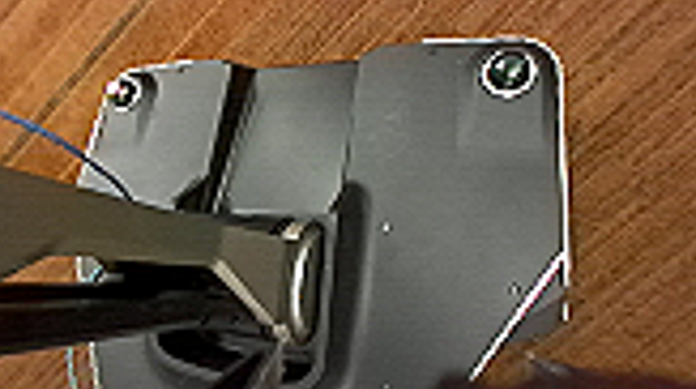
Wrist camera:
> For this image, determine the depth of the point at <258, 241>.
about 13.2 in
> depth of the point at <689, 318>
about 22.0 in
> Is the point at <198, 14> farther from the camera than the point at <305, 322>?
yep
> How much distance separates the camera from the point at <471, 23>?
about 27.5 in
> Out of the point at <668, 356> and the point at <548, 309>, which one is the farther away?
the point at <668, 356>
